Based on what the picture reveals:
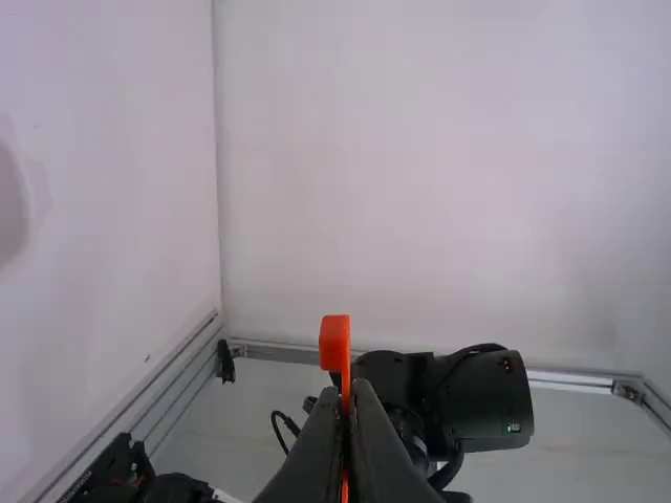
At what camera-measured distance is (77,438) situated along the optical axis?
0.537 m

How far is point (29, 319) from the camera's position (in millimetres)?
449

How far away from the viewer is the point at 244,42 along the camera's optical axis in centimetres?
85.8

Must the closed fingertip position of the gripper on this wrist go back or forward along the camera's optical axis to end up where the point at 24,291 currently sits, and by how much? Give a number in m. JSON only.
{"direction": "forward", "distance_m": 0.346}

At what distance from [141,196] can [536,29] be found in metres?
0.792

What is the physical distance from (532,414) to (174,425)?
0.681 meters

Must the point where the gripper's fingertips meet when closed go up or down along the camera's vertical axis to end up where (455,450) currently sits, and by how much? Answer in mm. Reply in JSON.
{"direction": "down", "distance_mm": 94}

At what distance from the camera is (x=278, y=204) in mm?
943

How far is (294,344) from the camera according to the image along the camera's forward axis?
1029mm

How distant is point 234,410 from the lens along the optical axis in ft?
2.791

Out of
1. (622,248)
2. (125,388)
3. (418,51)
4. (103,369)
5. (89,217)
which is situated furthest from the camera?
(622,248)

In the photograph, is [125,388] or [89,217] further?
[125,388]

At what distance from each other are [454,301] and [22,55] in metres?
0.858

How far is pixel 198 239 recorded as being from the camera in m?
0.864

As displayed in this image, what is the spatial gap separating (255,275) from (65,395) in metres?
0.518

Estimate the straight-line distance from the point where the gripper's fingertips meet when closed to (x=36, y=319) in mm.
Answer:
504

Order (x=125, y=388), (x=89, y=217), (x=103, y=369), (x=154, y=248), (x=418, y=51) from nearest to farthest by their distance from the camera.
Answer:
(x=89, y=217), (x=103, y=369), (x=125, y=388), (x=154, y=248), (x=418, y=51)

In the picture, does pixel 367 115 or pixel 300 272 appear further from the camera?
pixel 300 272

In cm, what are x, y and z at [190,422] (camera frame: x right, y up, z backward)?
(-30.4, -33.0, -80.1)

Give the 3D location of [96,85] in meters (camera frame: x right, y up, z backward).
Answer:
(-0.322, 0.221, -0.527)

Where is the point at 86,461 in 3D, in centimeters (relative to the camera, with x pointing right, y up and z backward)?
(-33.9, -27.1, -53.3)

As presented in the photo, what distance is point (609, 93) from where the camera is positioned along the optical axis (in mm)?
807

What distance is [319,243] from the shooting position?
95.6 centimetres

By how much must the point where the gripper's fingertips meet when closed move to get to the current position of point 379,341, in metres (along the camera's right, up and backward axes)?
(0.084, -0.175, -0.910)

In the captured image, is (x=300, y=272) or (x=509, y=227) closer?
(x=509, y=227)

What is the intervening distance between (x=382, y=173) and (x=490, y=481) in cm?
62.9

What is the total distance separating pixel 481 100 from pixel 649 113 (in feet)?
1.087
